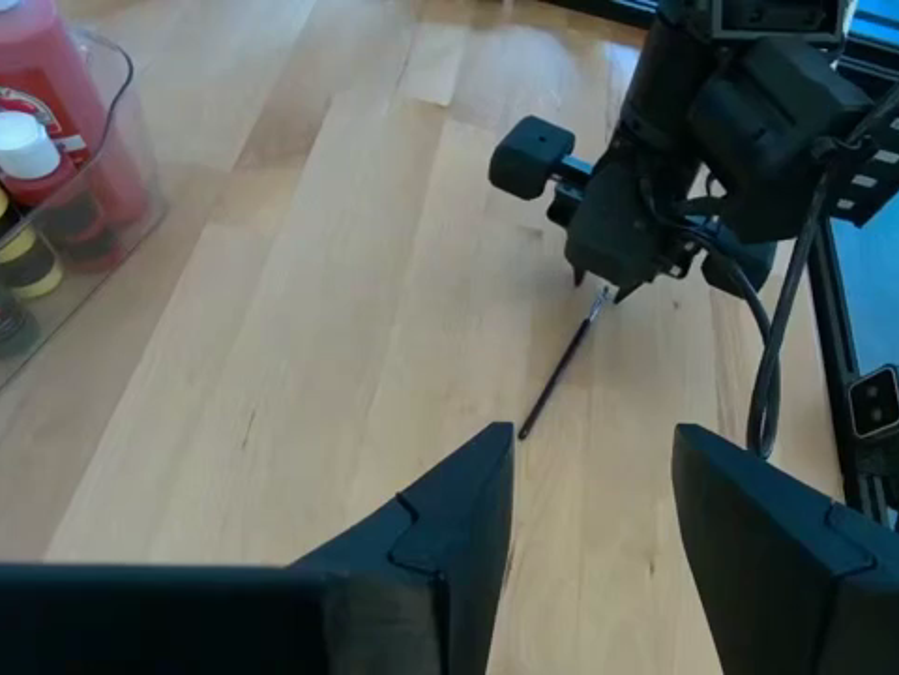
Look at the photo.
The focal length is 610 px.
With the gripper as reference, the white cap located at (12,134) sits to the left.
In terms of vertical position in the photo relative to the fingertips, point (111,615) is further down.
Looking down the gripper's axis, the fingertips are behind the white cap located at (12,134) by 22.3 centimetres.
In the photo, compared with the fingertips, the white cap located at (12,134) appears higher.
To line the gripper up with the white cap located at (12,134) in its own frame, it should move 27.5 centimetres to the left and 5.1 centimetres up.
